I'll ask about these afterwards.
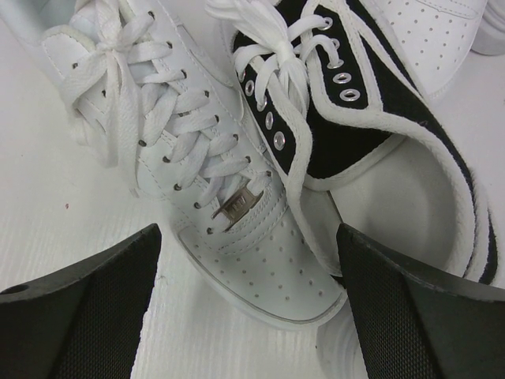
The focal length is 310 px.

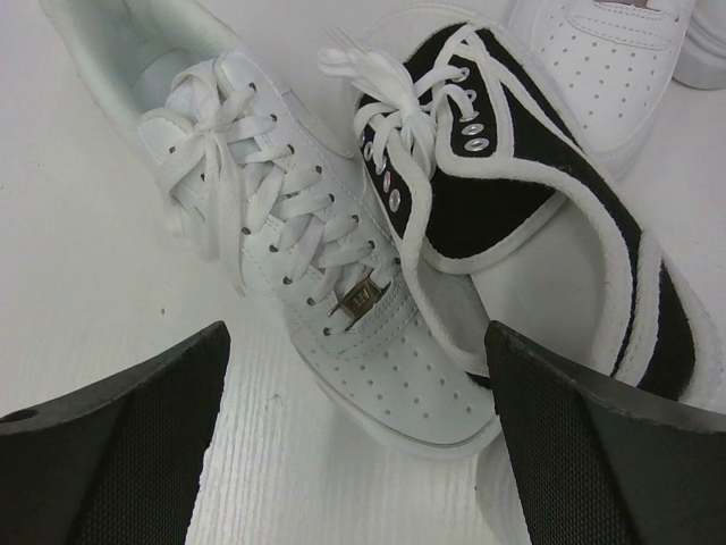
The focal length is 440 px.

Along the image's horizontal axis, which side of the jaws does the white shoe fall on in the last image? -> right
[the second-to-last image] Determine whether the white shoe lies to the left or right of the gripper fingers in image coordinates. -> right
